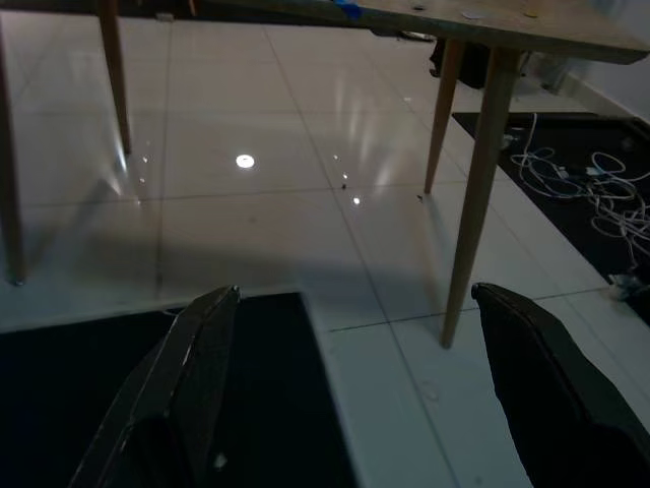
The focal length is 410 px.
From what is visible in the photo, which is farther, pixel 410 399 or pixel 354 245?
pixel 354 245

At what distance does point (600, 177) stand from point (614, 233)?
1.202ft

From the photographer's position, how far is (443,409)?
90.6 centimetres

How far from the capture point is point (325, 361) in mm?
951

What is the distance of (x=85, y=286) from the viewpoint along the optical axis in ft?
3.31

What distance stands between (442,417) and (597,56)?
73.0 cm

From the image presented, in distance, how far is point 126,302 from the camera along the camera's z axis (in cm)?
98.8

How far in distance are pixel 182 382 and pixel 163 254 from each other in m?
1.12

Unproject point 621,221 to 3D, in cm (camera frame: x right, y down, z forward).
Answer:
(109.1, -6.3, 149.9)

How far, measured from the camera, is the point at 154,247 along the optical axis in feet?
3.71

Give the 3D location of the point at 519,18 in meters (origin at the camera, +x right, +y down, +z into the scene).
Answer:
(0.296, -0.332, 0.619)

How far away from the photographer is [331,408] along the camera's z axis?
875 mm

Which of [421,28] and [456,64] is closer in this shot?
[421,28]

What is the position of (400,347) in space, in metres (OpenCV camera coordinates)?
(0.187, 0.266, 1.004)

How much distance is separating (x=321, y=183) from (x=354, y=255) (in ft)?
1.13

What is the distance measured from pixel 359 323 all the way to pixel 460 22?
0.70 metres

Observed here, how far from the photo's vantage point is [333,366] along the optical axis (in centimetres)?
94.3

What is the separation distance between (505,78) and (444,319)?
0.56 meters

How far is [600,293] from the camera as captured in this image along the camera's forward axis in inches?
48.11

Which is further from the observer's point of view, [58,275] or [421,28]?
[58,275]

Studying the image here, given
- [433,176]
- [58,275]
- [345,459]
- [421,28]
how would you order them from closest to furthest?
[421,28], [345,459], [58,275], [433,176]

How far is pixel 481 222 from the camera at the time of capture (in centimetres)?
83.3

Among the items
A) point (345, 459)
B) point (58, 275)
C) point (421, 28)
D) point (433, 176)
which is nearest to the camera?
point (421, 28)
